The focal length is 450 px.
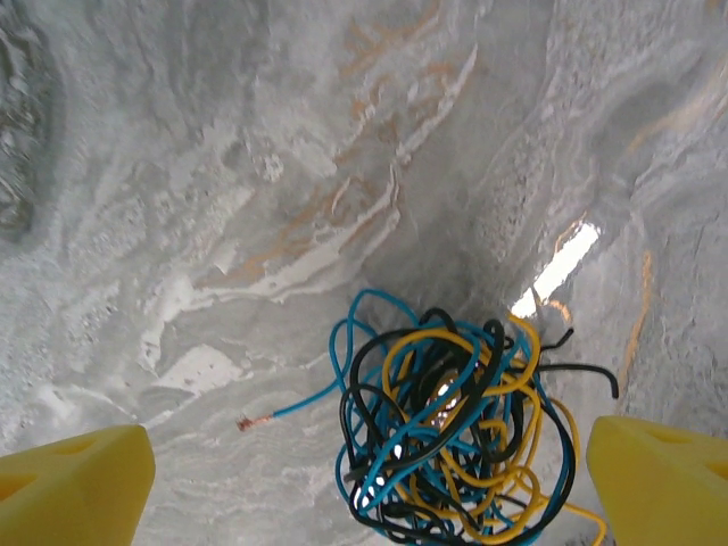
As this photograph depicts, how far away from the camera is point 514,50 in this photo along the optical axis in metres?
0.136

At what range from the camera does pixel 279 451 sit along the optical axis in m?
0.187

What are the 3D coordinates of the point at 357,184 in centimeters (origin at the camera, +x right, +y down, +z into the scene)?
(-0.3, -3.0, 15.2)

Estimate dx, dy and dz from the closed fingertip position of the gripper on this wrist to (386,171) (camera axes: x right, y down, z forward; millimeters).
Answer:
(6, -70, 57)

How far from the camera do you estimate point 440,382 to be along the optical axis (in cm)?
15.3

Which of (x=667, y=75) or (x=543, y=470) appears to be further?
(x=543, y=470)

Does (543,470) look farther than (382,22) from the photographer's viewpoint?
Yes

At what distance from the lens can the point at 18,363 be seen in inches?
7.34

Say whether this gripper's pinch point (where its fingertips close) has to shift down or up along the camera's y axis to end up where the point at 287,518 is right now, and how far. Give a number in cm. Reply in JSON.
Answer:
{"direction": "down", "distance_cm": 7.4}

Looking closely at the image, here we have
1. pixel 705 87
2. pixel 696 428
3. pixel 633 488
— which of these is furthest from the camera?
pixel 696 428

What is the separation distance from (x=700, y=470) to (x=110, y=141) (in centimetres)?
18.4

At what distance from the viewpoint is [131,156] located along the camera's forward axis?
15.7 cm

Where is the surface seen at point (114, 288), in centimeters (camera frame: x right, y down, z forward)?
(-9.8, 0.6, 17.2)

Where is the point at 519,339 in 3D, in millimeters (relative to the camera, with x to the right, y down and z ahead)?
(53, 23, 152)

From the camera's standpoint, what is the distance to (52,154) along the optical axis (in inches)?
6.27

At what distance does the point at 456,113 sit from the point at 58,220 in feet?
0.494

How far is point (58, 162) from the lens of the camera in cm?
16.0

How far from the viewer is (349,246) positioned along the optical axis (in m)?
0.159

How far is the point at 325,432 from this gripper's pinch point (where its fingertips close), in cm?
9.5

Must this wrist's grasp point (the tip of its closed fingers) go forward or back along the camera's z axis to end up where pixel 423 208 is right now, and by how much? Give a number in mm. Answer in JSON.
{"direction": "forward", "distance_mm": 59}

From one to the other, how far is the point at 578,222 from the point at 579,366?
0.174 ft

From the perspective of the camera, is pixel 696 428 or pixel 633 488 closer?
pixel 633 488

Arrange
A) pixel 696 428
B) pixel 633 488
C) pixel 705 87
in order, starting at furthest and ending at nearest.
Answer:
pixel 696 428 → pixel 705 87 → pixel 633 488

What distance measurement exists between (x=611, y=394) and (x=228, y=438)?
0.506 feet

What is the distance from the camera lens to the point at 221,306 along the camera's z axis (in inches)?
6.71

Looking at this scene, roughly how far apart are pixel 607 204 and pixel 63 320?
21.0 centimetres

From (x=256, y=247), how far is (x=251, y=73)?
5.9cm
